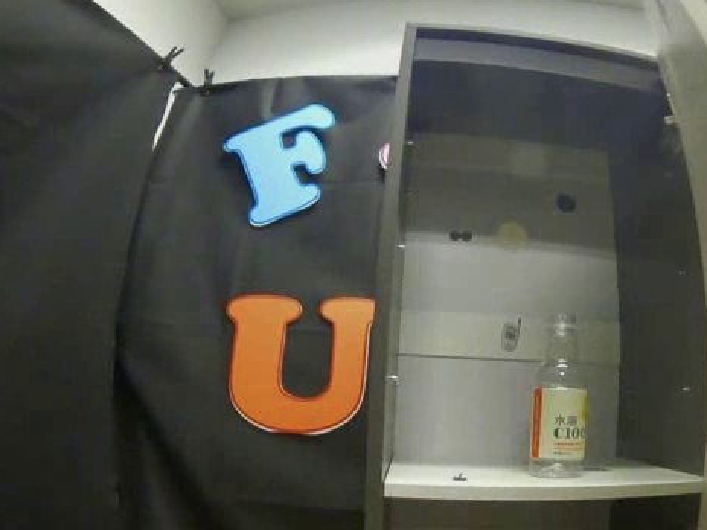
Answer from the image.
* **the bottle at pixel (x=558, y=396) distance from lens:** 450 millimetres
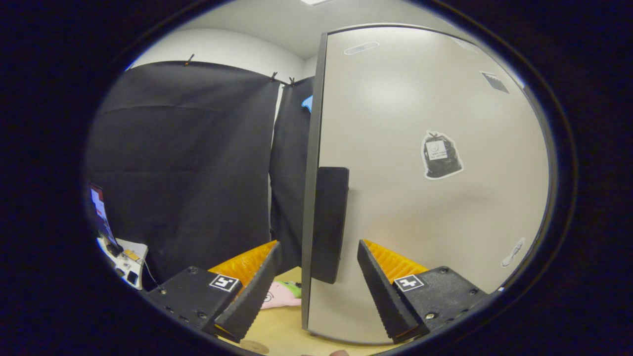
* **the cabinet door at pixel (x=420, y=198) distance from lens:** 128 millimetres
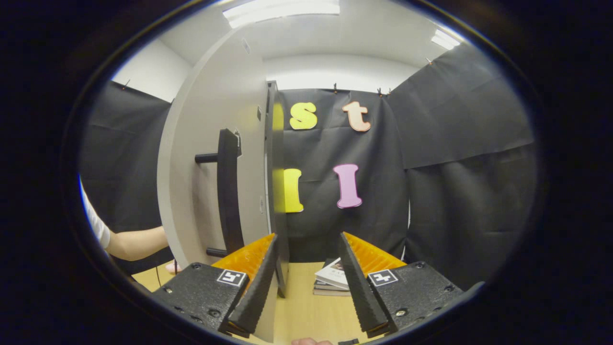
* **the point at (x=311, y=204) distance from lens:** 854 millimetres
